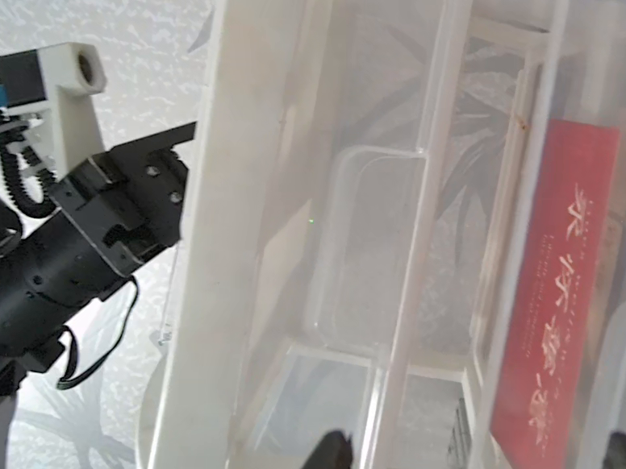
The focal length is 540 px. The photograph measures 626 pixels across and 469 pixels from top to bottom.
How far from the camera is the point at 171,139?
1.278ft

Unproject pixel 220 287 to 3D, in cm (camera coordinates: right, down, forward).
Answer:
(-3.3, 1.8, 24.0)

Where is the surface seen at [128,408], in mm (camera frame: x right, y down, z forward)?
(-231, 213, 890)

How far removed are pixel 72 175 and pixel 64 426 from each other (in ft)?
2.061

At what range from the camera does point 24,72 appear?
1.297ft

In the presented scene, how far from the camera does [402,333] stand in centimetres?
23.5

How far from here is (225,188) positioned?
23.1 cm

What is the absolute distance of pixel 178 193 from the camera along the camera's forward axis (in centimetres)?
39.8

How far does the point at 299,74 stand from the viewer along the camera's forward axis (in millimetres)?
236

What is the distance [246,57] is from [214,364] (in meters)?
0.115

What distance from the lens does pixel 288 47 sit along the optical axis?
21.9cm

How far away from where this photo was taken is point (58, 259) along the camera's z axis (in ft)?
1.316

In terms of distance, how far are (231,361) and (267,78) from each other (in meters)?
0.107
